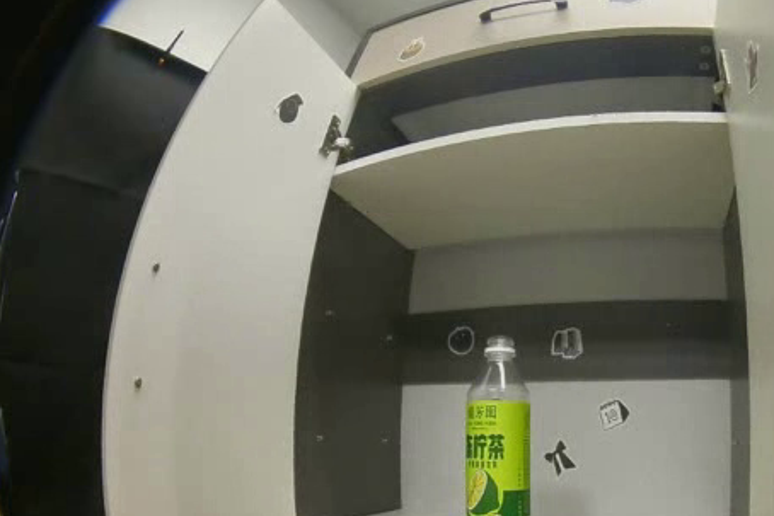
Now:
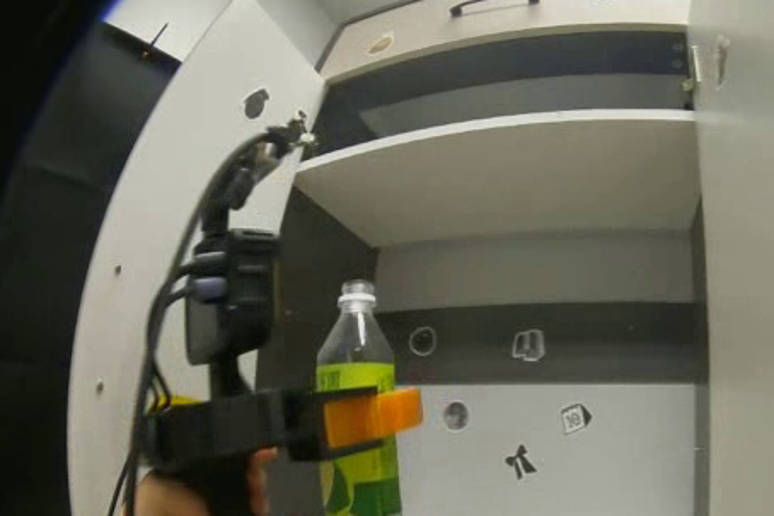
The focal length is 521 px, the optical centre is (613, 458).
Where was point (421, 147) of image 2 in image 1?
[457, 150]
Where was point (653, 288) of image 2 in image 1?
[689, 286]
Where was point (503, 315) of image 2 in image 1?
[541, 314]
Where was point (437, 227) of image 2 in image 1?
[473, 228]
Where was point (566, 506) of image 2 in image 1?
[606, 499]
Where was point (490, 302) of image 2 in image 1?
[527, 301]
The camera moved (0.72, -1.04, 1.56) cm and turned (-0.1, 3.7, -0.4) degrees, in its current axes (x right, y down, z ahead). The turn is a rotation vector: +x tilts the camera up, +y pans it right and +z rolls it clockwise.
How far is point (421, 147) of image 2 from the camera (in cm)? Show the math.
Match in image 1: (457, 150)
Lens distortion: too large to triangulate
Estimated depth ≈ 43.1 cm
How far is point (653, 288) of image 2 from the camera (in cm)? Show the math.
Match in image 1: (689, 286)
Lens distortion: too large to triangulate
Estimated depth ≈ 73.6 cm
